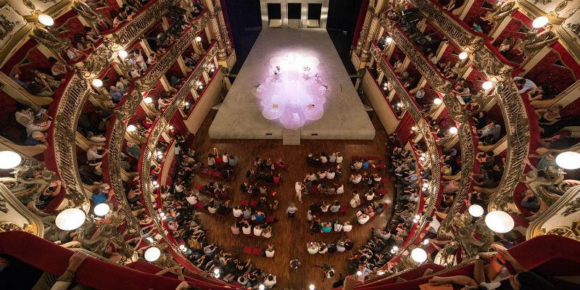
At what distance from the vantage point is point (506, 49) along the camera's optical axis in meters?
8.06

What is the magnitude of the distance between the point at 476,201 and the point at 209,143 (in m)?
13.0

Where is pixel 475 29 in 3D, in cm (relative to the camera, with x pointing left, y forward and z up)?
(-684, 912, 425)

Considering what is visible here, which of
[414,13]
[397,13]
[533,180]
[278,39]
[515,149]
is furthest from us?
[278,39]

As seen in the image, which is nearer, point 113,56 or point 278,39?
point 113,56

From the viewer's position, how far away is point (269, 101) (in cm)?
1532

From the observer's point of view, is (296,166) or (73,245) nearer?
(73,245)

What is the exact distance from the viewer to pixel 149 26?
10633 mm

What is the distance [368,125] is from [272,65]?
25.1 ft

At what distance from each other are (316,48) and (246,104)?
7.55 m

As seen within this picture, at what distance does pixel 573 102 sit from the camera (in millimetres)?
6539

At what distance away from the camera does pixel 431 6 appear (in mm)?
10625

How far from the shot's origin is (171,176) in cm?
1313

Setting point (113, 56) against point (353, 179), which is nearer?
point (113, 56)

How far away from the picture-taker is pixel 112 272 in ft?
11.3

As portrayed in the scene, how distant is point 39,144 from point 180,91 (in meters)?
7.37

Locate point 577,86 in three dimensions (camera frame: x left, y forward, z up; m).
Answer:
(-7.27, 6.28, 1.48)

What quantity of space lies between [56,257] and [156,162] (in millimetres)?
9171

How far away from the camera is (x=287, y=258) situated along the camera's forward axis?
426 inches

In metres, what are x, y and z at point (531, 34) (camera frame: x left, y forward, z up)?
(-6.61, 6.79, 3.02)

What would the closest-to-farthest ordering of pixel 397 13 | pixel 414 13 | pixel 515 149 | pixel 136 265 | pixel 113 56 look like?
pixel 136 265, pixel 515 149, pixel 113 56, pixel 414 13, pixel 397 13

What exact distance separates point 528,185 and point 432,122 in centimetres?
620

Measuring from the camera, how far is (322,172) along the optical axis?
1327cm
